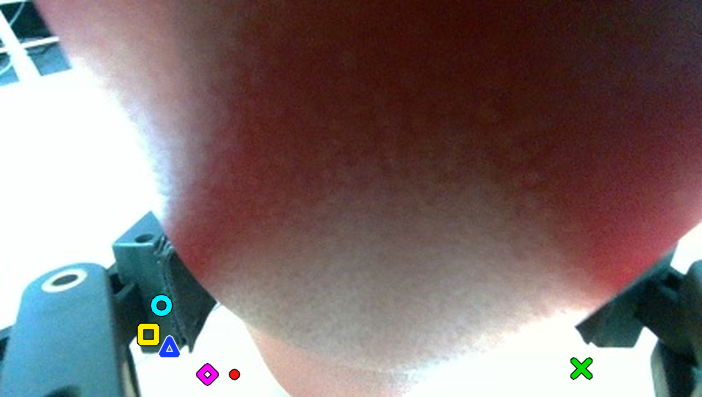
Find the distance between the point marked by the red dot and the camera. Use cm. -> About 17.0 centimeters.
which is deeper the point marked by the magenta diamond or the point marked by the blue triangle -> The point marked by the magenta diamond.
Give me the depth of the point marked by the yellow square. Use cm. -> About 7.4 centimeters.
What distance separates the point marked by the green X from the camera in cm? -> About 19.1 centimeters.
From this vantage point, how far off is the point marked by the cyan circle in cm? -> About 7.2 centimeters.
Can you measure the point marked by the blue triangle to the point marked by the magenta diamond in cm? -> About 11.2 centimeters.
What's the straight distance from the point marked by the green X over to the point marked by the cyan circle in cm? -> About 21.2 centimeters.
